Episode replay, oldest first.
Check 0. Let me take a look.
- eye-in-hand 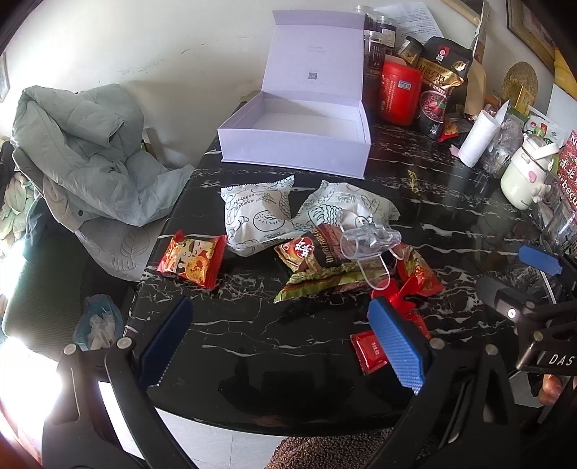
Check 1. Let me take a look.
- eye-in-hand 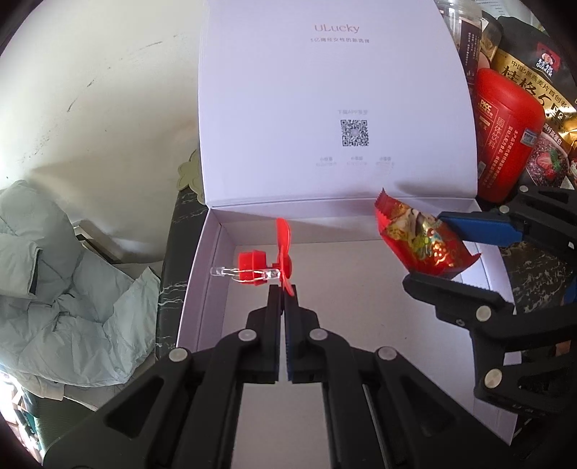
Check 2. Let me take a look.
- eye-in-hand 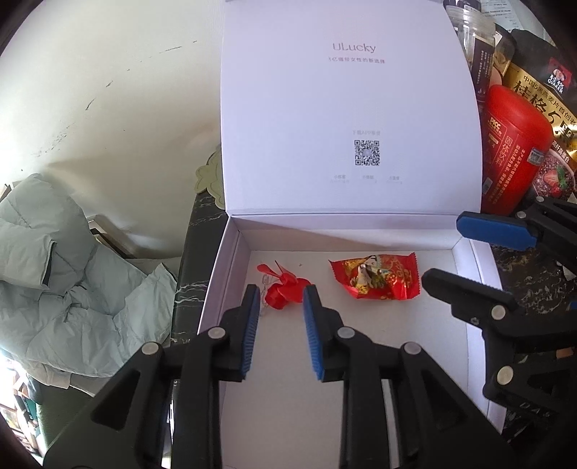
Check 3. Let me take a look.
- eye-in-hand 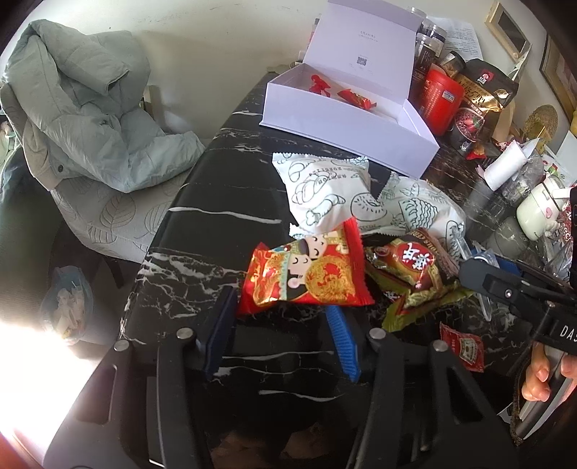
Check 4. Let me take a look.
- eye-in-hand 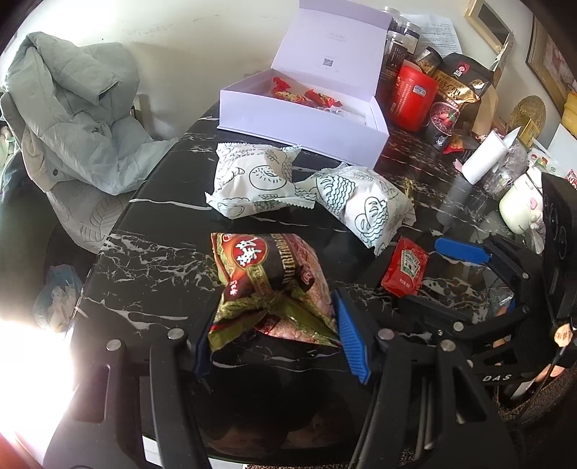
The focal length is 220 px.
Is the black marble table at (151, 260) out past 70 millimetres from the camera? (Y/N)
Y
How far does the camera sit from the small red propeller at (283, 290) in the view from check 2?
167 millimetres
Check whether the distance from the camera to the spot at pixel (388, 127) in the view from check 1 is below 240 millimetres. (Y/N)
Y
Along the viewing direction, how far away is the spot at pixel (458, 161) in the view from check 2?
129 millimetres
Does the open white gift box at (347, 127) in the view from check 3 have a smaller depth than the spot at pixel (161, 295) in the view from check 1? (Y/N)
N
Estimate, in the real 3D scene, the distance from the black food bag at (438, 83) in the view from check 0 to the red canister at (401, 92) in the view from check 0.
115 millimetres
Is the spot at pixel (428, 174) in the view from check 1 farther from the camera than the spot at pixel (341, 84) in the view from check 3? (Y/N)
N
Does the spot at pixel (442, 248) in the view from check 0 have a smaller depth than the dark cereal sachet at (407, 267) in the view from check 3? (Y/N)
N
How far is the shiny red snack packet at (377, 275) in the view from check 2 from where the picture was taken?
160 millimetres
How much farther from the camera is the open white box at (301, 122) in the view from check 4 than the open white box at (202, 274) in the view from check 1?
103 millimetres
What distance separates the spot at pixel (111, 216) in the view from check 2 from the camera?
498 millimetres
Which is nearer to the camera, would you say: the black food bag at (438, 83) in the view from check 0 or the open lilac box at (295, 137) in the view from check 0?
the open lilac box
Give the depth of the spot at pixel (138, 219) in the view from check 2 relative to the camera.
519 millimetres
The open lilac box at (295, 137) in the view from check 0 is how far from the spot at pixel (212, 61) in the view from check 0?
552 millimetres
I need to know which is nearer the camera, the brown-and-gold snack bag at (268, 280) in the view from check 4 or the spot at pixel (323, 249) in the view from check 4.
the brown-and-gold snack bag at (268, 280) in the view from check 4
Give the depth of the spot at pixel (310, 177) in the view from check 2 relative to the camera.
159 millimetres
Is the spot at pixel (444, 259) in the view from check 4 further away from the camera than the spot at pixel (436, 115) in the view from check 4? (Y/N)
N
